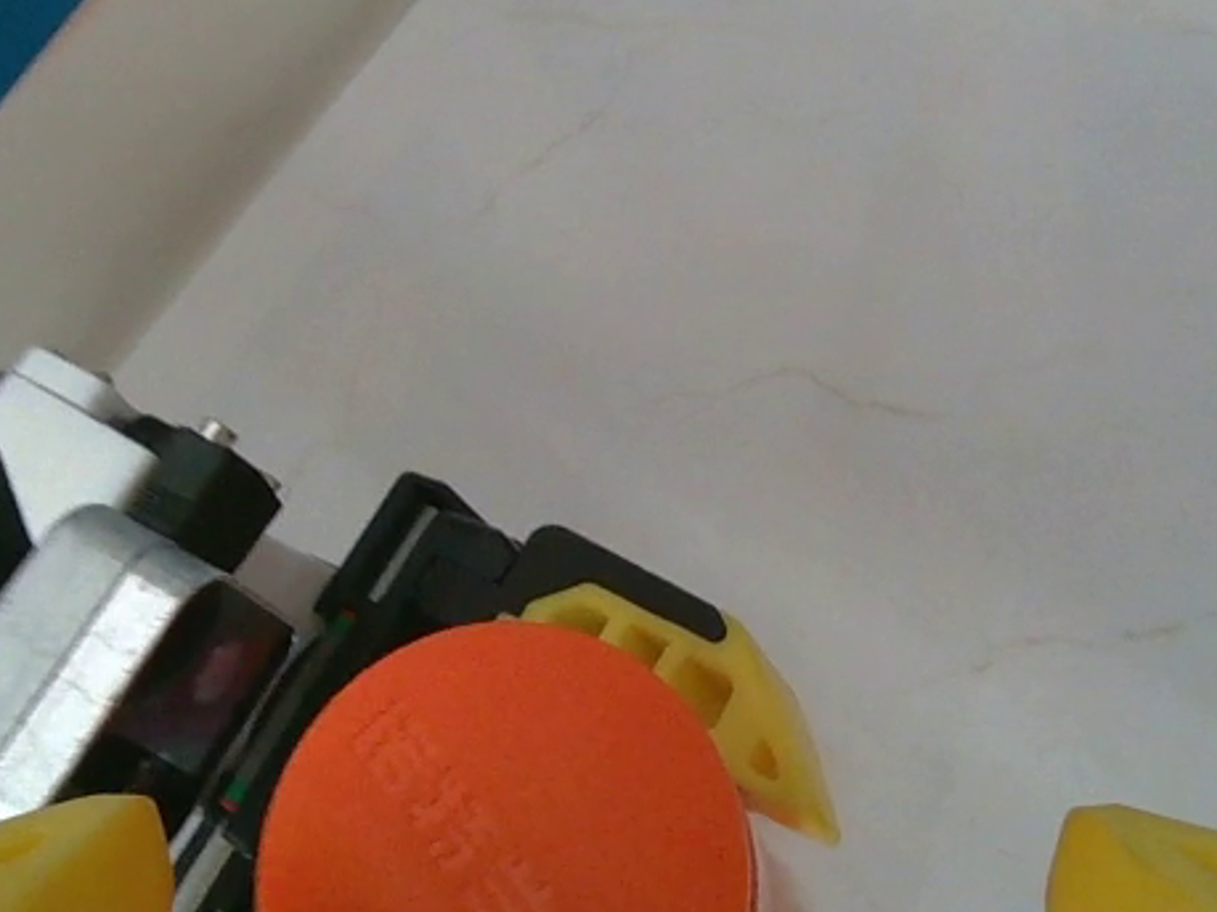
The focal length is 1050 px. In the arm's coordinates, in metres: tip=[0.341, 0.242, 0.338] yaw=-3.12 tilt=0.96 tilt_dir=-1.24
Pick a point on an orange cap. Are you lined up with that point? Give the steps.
Orange cap: at (507, 868)
Going straight down, the gripper lands at: (629, 853)
Gap right in the image ≈ -0.011 m
Gap up in the image ≈ -0.001 m
Image right, in the arm's axes = (cos(yaw), sin(yaw)) = (cos(-3.12), sin(-3.12)) = (-1.000, -0.022)
Image up, in the arm's axes = (-sin(yaw), cos(yaw)) = (0.022, -1.000)
Move = gap right · image right + gap up · image up = -0.011 · (-1.000, -0.022) + (-0.001) · (0.022, -1.000) = (0.011, 0.001) m
New position = tip + move = (0.341, 0.242) + (0.011, 0.001) = (0.352, 0.243) m
Length of the move = √(0.011² + 0.001²) = 0.011 m
Lined up (within 0.02 m)? 0.011 < 0.02, so yes
